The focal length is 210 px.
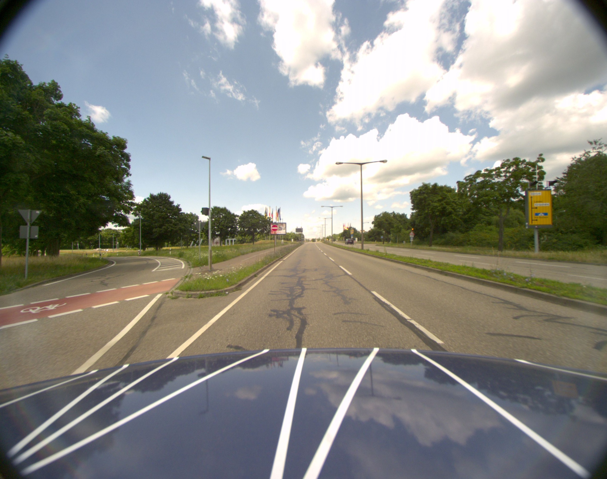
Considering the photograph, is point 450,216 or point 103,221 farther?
point 450,216

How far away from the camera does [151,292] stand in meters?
7.64

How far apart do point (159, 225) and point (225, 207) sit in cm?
2519

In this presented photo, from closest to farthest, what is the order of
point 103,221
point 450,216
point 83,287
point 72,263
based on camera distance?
point 83,287, point 72,263, point 103,221, point 450,216

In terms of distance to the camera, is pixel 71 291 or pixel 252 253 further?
pixel 252 253

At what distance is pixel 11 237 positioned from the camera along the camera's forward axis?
1698cm

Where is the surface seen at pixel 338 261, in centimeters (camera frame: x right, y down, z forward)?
(252, 149, 1597)

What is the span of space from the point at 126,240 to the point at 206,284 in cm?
8765

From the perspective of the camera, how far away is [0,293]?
822 centimetres

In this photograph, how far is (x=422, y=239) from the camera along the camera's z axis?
48642 mm

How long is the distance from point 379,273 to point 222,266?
10.0m

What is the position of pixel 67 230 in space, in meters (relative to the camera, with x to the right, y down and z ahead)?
(-21.43, -1.02, 19.27)

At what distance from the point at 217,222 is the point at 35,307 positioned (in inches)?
2536

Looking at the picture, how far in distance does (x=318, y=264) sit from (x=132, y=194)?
77.0 ft

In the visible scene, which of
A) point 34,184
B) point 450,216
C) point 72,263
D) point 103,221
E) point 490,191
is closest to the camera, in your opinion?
point 34,184

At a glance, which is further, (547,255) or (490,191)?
(490,191)

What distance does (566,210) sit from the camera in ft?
71.4

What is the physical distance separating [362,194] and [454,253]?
1337cm

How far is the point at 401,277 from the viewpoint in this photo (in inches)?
360

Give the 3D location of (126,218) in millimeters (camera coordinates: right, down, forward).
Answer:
(-20088, -2648, 23995)

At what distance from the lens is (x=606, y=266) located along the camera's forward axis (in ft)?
41.3

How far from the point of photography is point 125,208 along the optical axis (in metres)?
22.6

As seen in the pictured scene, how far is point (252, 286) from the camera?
7.85 metres
